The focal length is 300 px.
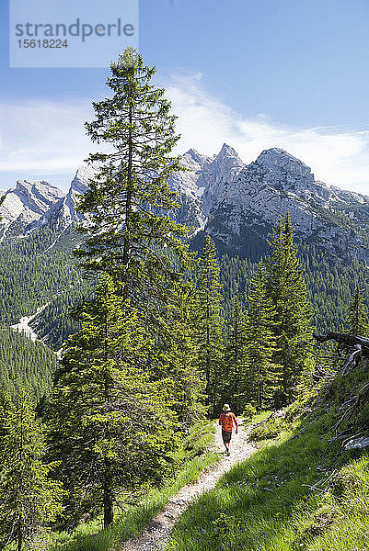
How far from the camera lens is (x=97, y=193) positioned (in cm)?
1081

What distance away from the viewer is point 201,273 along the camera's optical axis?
29.8 m

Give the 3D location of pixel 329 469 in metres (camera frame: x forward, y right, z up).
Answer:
(5.15, 2.47, -3.31)

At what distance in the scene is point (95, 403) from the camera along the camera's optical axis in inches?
349

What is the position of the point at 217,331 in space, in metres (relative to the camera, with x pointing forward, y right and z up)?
(30.00, 3.28, -5.51)

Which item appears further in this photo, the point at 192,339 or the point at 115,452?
the point at 192,339

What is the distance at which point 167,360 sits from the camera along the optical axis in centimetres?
1055

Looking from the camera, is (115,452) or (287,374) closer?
(115,452)

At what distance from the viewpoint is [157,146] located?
11.4 metres

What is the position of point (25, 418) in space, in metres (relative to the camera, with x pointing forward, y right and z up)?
(13.89, -7.30, -6.56)

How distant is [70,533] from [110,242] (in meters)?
9.43

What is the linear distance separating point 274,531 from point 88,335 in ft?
21.0

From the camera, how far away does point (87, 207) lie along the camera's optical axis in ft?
35.8

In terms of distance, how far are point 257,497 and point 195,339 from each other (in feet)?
76.5

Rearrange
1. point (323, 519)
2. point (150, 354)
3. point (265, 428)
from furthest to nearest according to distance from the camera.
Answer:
point (265, 428) → point (150, 354) → point (323, 519)

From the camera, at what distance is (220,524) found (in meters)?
5.73

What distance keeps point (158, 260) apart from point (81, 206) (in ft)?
11.2

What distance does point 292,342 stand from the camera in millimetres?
24359

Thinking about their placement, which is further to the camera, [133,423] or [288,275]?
[288,275]

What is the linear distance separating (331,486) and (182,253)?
26.5 ft

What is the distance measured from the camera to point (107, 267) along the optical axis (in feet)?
36.6

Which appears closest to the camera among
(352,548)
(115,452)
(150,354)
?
(352,548)

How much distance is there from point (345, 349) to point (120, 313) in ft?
20.3
